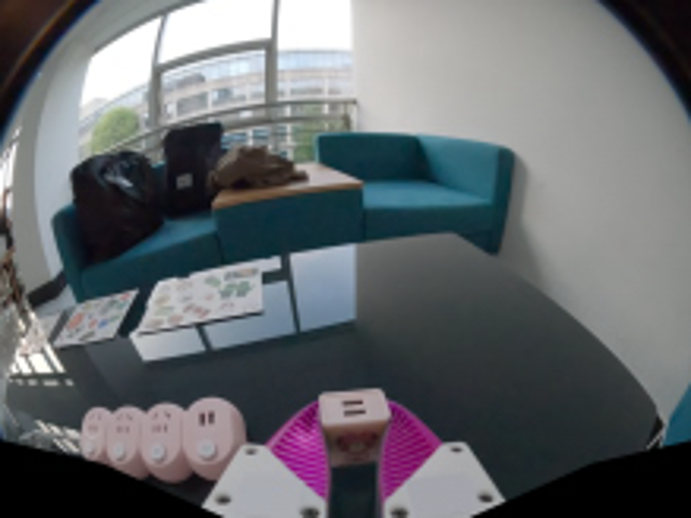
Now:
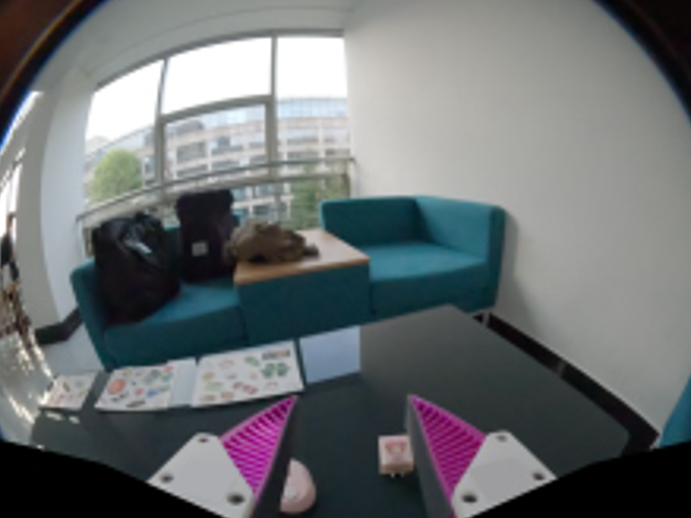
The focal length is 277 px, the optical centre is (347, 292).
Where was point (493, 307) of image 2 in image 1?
[498, 253]
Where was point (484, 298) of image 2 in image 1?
[488, 242]
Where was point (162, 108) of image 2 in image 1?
[159, 59]
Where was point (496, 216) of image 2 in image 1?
[505, 157]
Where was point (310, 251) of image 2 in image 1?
[299, 176]
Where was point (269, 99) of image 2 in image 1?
[270, 43]
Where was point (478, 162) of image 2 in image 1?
[486, 103]
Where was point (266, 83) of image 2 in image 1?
[267, 29]
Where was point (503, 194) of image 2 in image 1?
[512, 136]
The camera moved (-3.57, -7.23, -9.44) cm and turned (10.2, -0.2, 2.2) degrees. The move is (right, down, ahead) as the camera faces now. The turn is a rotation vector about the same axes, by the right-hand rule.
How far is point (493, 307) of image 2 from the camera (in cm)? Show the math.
Match in image 1: (498, 253)
Lens distortion: too large to triangulate
Estimated depth ≈ 125.0 cm
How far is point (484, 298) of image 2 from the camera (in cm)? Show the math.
Match in image 1: (488, 242)
Lens distortion: too large to triangulate
Estimated depth ≈ 119.4 cm
